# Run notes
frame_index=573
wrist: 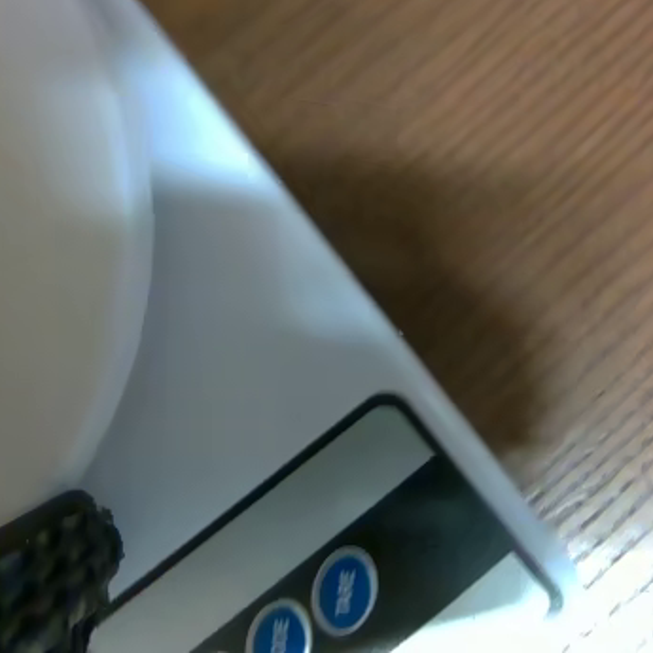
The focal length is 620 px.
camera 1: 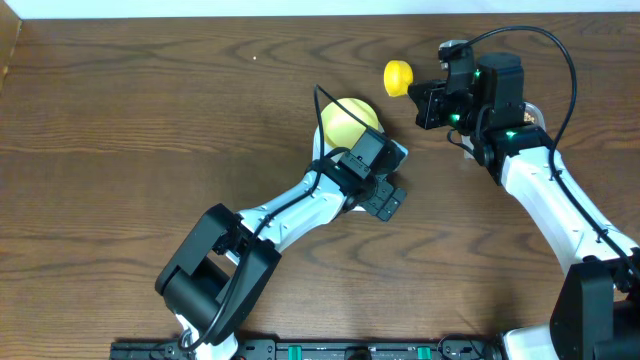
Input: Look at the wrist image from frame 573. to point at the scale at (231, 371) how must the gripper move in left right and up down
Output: Left 2.7 centimetres, then up 2.0 centimetres.
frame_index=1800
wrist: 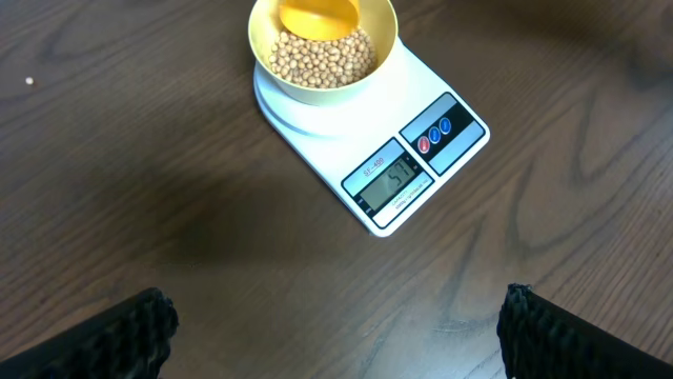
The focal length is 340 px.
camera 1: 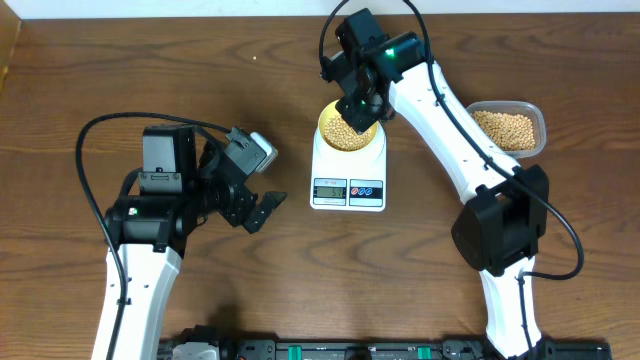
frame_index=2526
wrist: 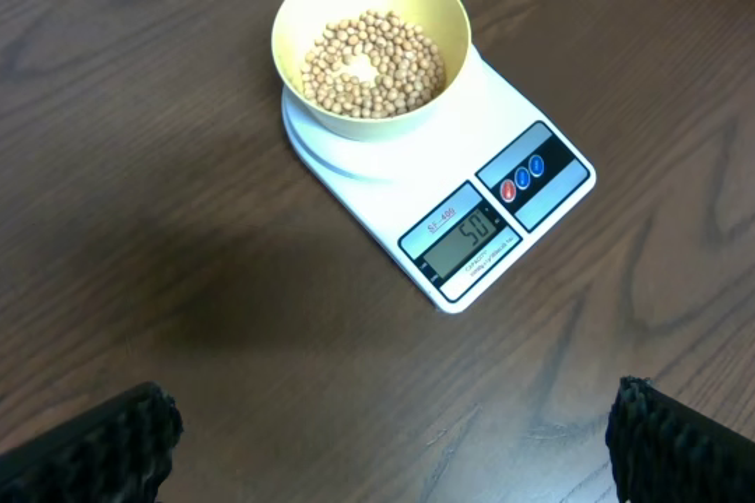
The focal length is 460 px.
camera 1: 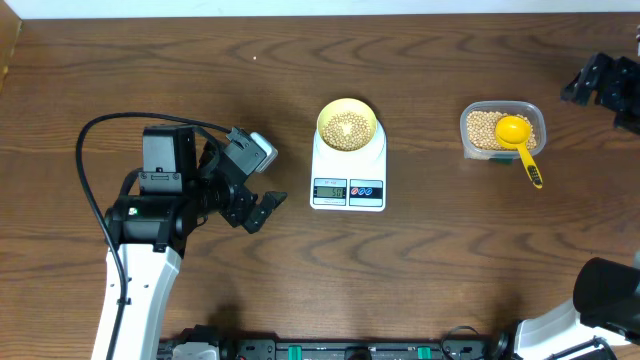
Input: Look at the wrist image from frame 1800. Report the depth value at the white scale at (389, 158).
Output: 30.6 centimetres.
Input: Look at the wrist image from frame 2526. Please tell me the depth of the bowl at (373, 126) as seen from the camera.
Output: 26.4 centimetres.
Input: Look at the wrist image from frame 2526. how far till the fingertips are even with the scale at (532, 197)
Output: 22.8 centimetres.
